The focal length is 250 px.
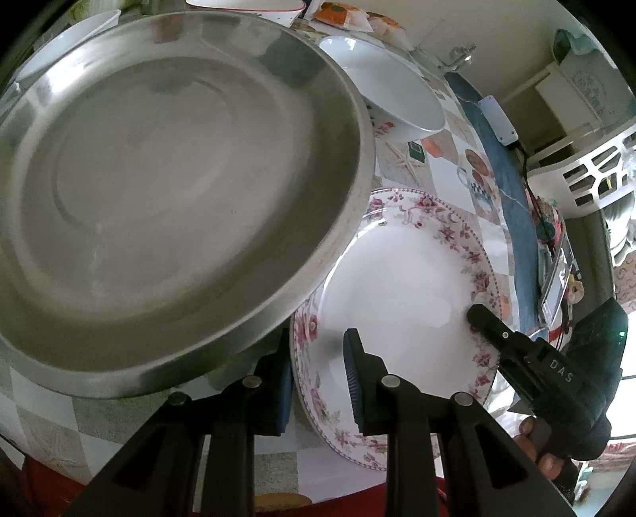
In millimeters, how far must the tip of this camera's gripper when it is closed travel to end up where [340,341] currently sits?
14

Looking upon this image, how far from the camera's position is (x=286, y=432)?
0.116 m

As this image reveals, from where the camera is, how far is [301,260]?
0.078m

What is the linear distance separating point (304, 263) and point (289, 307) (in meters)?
0.015

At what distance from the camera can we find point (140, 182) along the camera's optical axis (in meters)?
0.087

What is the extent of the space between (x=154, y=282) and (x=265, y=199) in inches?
2.46

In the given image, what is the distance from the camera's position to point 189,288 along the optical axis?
87mm

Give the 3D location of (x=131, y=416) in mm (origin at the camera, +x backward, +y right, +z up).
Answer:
(-84, -98, -76)

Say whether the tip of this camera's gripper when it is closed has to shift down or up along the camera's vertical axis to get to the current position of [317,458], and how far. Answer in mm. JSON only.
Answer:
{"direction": "down", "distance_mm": 77}

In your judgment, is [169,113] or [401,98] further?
[401,98]

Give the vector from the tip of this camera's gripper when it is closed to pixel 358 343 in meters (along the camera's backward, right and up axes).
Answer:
(0.023, 0.019, 0.003)

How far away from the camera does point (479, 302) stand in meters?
0.168

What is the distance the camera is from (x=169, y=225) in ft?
0.298

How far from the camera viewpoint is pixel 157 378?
0.053 metres

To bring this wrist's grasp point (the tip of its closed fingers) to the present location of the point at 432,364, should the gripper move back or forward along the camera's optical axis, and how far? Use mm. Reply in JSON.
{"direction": "forward", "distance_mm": 23}

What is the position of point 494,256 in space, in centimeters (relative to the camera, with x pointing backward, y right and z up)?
(-22.4, 20.3, 2.0)

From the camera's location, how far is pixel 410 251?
16.0 centimetres

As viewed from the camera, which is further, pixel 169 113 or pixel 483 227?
pixel 483 227

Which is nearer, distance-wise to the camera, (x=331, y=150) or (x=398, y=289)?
(x=331, y=150)

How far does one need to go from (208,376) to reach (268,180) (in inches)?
4.06

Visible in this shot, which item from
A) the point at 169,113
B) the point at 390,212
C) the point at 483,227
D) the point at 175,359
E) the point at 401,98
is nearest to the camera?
the point at 175,359

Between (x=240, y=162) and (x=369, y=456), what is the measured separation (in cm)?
17.2

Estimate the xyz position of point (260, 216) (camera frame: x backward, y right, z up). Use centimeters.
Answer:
(-10.6, -2.6, 2.6)

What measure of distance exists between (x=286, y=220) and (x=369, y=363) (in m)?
0.069

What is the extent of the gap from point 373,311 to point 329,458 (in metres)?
0.099

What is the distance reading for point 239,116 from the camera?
0.114m

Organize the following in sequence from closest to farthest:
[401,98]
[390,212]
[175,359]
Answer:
[175,359]
[390,212]
[401,98]
